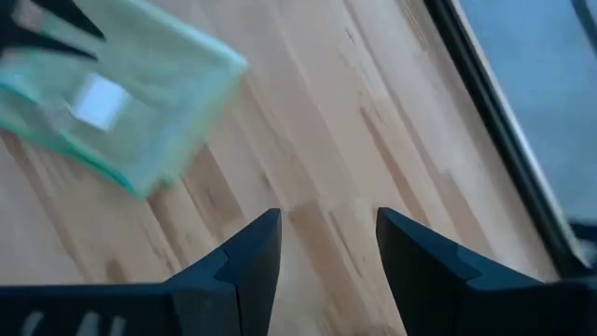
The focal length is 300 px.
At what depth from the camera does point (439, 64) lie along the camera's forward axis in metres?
0.38

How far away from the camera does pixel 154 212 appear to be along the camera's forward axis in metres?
0.34

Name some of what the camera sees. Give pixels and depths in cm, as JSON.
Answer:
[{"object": "folded towel", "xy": [168, 103], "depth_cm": 34.0}]

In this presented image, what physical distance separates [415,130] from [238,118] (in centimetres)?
21.6

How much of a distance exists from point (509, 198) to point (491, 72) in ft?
0.54

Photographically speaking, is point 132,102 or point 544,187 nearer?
point 132,102

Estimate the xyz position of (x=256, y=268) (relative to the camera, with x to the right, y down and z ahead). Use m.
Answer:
(-0.010, 0.023, 0.069)

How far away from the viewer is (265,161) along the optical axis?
352 millimetres

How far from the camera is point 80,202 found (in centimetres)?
32.7

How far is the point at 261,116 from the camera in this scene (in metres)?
0.35

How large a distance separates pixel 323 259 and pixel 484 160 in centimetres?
24.1

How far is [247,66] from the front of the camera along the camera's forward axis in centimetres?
35.2

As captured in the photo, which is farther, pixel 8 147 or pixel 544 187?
pixel 544 187

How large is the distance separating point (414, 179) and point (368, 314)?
17.2 centimetres

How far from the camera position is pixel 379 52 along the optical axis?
0.37 meters

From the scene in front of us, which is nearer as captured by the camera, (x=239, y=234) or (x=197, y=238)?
(x=239, y=234)

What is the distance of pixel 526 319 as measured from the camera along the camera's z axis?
0.04 m

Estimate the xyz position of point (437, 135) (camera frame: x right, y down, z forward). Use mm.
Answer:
(170, -42, 378)
